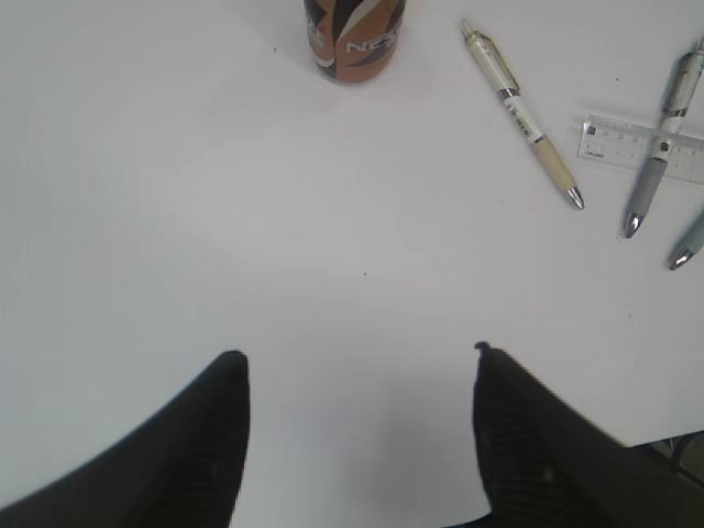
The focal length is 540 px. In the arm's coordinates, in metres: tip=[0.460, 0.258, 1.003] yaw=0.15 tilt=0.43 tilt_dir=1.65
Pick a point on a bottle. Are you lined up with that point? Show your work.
Bottle: at (353, 33)
Spot straight below the gripper: (346, 314)
Gap right in the image: about 0.000 m
Gap up in the image: about 0.156 m
Image right, in the arm's axes = (cos(yaw), sin(yaw)) = (cos(0.15), sin(0.15)) = (0.989, 0.149)
Image up, in the arm's axes = (-sin(yaw), cos(yaw)) = (-0.149, 0.989)
Move = gap right * image right + gap up * image up = 0.000 * (0.989, 0.149) + 0.156 * (-0.149, 0.989) = (-0.023, 0.154) m
Target = tip + move = (0.460, 0.258) + (-0.023, 0.154) = (0.437, 0.412) m
Length of the move = sqrt((-0.023)^2 + 0.154^2) = 0.156 m
Lined up (within 0.02 m)? 0.156 >= 0.02, so no
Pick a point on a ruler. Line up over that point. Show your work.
Ruler: at (609, 142)
Spot straight below the gripper: (346, 314)
Gap right in the image: about 0.177 m
Gap up in the image: about 0.118 m
Image right, in the arm's axes = (cos(yaw), sin(yaw)) = (cos(0.15), sin(0.15)) = (0.989, 0.149)
Image up, in the arm's axes = (-sin(yaw), cos(yaw)) = (-0.149, 0.989)
Move = gap right * image right + gap up * image up = 0.177 * (0.989, 0.149) + 0.118 * (-0.149, 0.989) = (0.157, 0.143) m
Target = tip + move = (0.460, 0.258) + (0.157, 0.143) = (0.617, 0.401) m
Length of the move = sqrt(0.157^2 + 0.143^2) = 0.212 m
Already lined up (within 0.02 m)? 0.212 >= 0.02, so no
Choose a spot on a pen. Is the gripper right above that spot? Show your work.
Pen: at (480, 44)
Spot straight below the gripper: (346, 314)
Gap right in the image: about 0.086 m
Gap up in the image: about 0.181 m
Image right, in the arm's axes = (cos(yaw), sin(yaw)) = (cos(0.15), sin(0.15)) = (0.989, 0.149)
Image up, in the arm's axes = (-sin(yaw), cos(yaw)) = (-0.149, 0.989)
Move = gap right * image right + gap up * image up = 0.086 * (0.989, 0.149) + 0.181 * (-0.149, 0.989) = (0.058, 0.192) m
Target = tip + move = (0.460, 0.258) + (0.058, 0.192) = (0.518, 0.450) m
Length of the move = sqrt(0.058^2 + 0.192^2) = 0.201 m
Lined up (within 0.02 m)? 0.201 >= 0.02, so no
